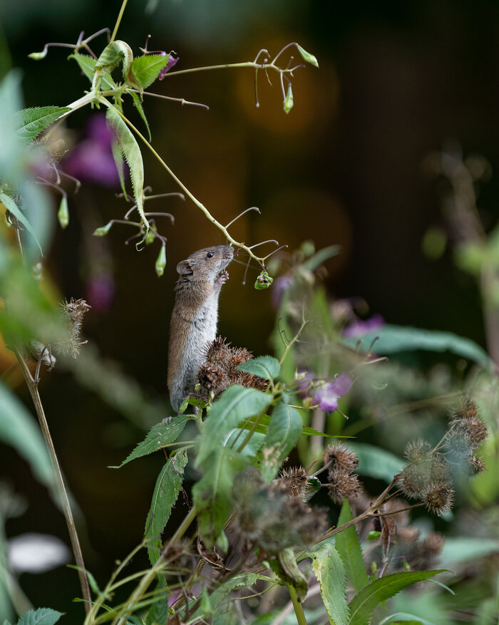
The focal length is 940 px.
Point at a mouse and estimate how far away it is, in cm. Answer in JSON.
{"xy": [194, 316], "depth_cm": 48.8}
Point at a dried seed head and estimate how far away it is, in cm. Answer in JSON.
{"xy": [74, 326], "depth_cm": 40.0}
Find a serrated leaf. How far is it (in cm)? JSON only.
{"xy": [420, 342], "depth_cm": 59.2}
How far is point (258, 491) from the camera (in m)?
0.35
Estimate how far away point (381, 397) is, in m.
0.66
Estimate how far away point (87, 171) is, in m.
0.60
